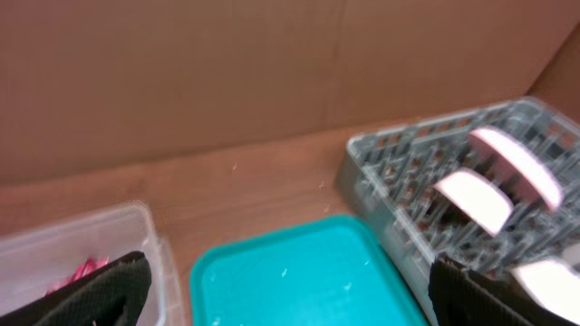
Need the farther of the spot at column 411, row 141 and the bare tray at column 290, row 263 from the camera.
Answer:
spot at column 411, row 141
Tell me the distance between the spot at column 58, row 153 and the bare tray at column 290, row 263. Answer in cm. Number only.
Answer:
46.5
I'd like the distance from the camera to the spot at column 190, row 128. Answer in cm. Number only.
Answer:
58.5
